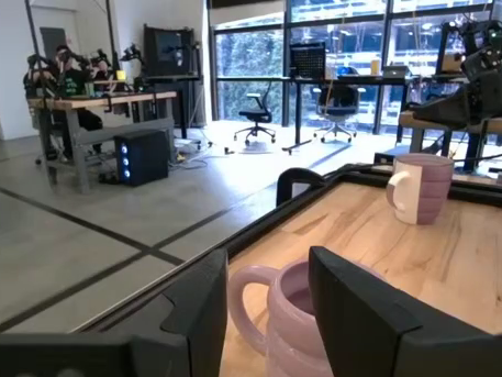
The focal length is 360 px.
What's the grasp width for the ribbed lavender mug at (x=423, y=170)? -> approx. 9.4 centimeters
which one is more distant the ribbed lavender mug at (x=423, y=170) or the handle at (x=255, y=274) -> the ribbed lavender mug
